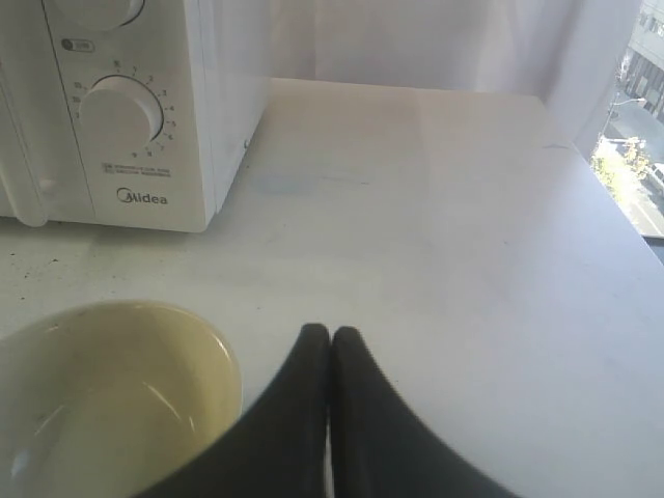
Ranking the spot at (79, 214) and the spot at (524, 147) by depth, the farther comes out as the spot at (524, 147).
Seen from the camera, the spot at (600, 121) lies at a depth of 0.740 m.
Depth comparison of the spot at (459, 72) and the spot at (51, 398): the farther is the spot at (459, 72).
